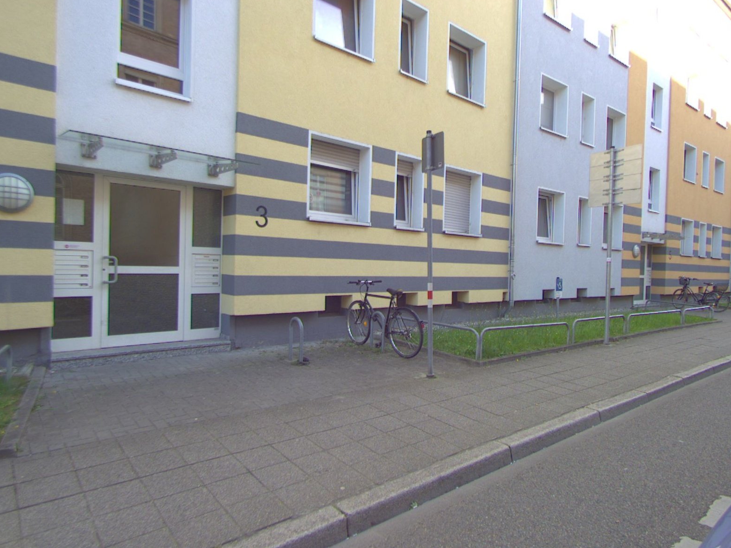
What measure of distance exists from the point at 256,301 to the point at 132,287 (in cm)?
161

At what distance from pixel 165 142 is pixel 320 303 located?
3.17 m

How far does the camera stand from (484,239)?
1023cm

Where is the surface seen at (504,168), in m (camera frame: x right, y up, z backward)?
(3.20, 2.34, -10.57)

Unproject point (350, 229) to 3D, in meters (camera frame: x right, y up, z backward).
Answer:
(-0.25, 0.72, -7.84)

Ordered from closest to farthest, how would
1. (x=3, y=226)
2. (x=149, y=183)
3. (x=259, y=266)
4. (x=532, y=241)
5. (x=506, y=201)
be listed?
(x=3, y=226) → (x=149, y=183) → (x=259, y=266) → (x=506, y=201) → (x=532, y=241)

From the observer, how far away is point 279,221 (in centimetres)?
701

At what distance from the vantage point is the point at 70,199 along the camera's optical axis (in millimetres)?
5709

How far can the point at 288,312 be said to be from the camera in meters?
7.32

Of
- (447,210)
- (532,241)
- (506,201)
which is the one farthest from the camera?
(532,241)

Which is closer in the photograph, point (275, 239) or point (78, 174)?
point (78, 174)

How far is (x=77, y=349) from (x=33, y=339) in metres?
0.56

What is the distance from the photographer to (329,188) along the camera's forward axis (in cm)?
812

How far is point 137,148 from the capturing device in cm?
578

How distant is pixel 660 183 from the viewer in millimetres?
15887

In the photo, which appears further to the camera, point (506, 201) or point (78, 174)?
point (506, 201)

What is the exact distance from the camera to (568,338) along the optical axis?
818 centimetres

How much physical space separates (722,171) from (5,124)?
24535 millimetres

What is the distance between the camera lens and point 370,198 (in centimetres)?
810

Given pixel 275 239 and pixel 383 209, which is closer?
pixel 275 239

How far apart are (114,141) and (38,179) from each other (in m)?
0.92

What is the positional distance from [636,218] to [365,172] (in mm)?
10777

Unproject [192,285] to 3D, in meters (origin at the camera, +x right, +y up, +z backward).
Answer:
(-2.45, -0.15, -6.65)
